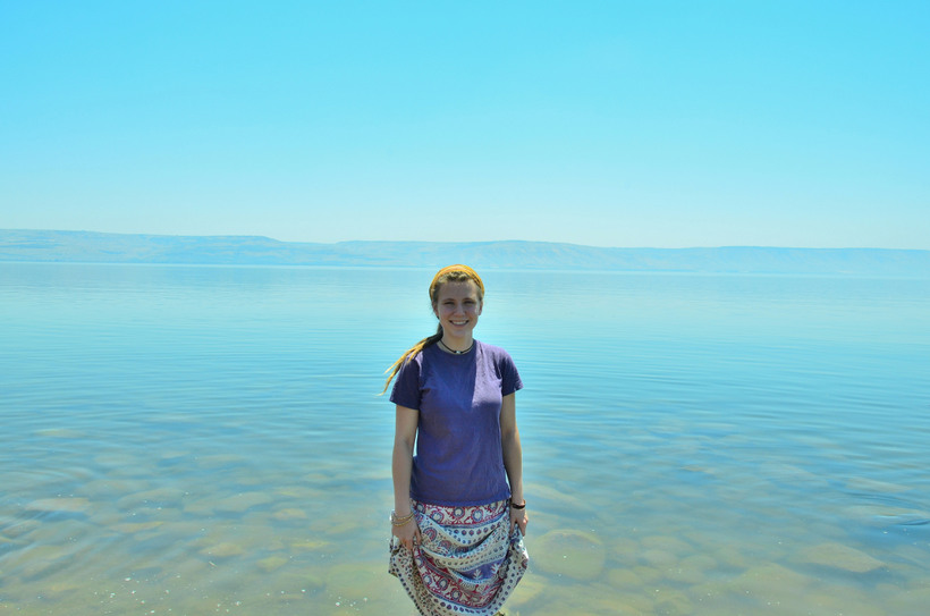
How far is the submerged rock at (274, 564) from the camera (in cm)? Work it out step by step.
Edges: (258, 568), (287, 559)
Actual span ≈ 24.2 cm
Span in pixels = √((287 − 258)² + (568 − 559)²) = 30 px
Focal length ≈ 710 px
Depth = focal length × actual span / span in pixels = 710 × 24.2 / 30 = 572.7 cm
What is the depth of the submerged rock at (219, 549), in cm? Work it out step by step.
Edges: (200, 552), (243, 547)
Actual span ≈ 35.6 cm
Span in pixels = √((243 − 200)² + (552 − 547)²) = 43 px
Depth = focal length × actual span / span in pixels = 710 × 35.6 / 43 = 587.8 cm
